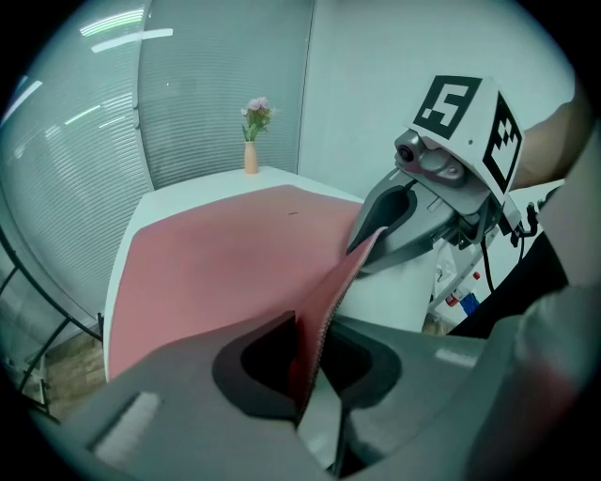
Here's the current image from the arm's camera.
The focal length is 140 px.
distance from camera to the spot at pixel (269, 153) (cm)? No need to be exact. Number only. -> 91
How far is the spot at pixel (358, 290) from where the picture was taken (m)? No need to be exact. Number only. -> 0.16
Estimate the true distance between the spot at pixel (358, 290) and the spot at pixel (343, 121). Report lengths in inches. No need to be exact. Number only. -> 48
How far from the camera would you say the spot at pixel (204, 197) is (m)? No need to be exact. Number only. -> 0.34
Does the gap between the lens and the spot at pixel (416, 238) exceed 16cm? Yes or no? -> No
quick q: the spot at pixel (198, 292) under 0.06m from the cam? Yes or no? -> No
